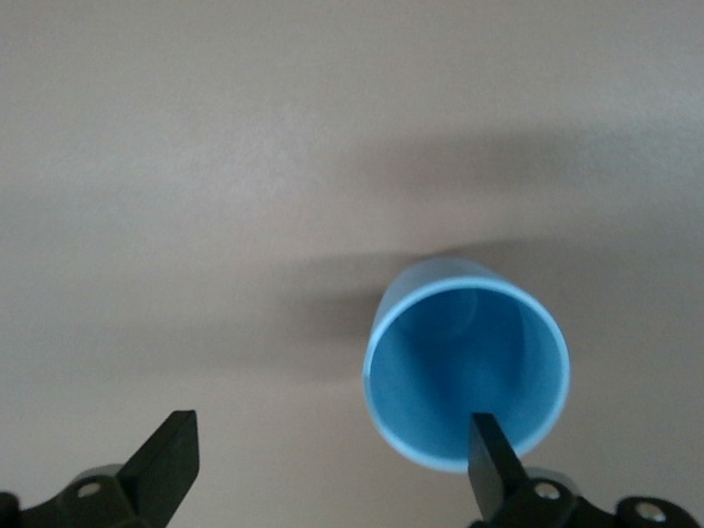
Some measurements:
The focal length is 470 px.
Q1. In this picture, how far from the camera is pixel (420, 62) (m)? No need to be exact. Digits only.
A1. 0.25

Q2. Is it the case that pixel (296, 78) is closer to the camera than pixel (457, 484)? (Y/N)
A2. Y

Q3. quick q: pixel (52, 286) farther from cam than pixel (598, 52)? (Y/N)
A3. Y

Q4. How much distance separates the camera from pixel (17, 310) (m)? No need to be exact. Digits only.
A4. 0.29

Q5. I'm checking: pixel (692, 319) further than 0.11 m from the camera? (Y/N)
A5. Y

